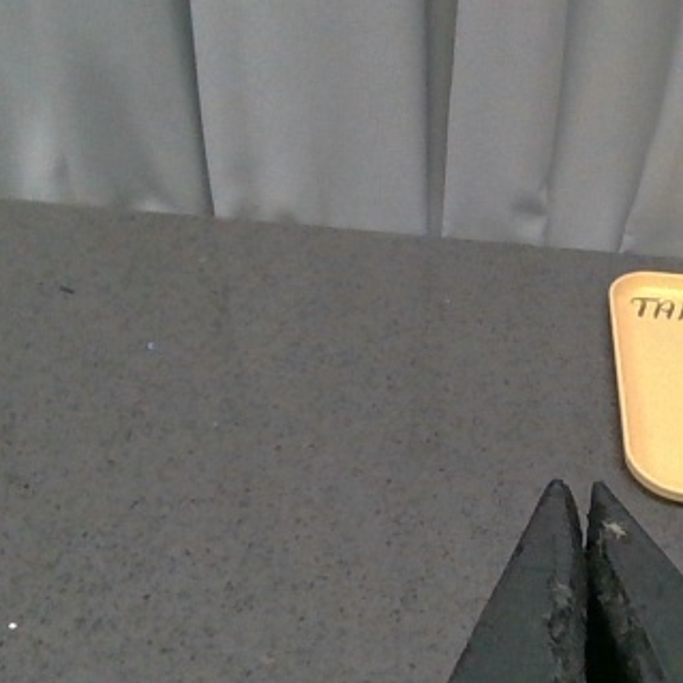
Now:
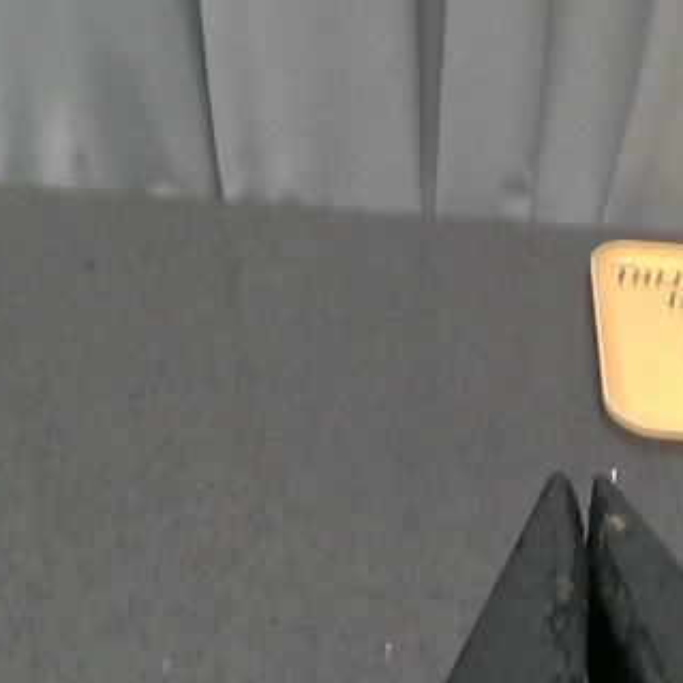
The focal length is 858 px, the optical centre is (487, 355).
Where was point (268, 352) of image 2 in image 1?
[257, 393]
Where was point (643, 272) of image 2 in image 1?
[665, 307]
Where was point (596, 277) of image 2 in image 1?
[615, 312]
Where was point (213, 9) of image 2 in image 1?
[205, 15]
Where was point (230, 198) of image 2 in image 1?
[221, 215]
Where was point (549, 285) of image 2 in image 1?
[564, 320]
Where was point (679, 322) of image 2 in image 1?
out of view
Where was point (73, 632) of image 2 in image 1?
out of view
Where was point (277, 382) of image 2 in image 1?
[265, 428]
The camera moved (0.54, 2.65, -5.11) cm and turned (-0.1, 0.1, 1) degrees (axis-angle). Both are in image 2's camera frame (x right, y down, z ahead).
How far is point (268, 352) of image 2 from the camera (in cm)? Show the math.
Same point in image 1: (257, 393)
Lens distortion: small
With the camera's turn undone = (257, 393) rotated by (0.1, -0.1, -1) degrees = (256, 396)
Parallax in y = 396 - 352 = 44 px
Pixels from centre = 396 - 355 = 41 px
Depth = (focal length * move down - pixels from centre * move ahead) / parallax = (858 * 2.65 - 41 * (-5.11)) / 44 = (2273.7 - (-209.51)) / 44 = 2483.21 / 44 = 56.4 cm
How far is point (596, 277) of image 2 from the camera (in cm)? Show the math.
Same point in image 1: (615, 312)
Lens distortion: small
With the camera's turn undone = (615, 312) rotated by (0.1, -0.1, -1) degrees = (613, 308)
Parallax in y = 308 - 277 = 31 px
Pixels from centre = 308 - 355 = -47 px
Depth = (focal length * move down - pixels from centre * move ahead) / parallax = (858 * 2.65 - (-47) * (-5.11)) / 31 = (2273.7 - 240.17) / 31 = 2033.53 / 31 = 65.6 cm
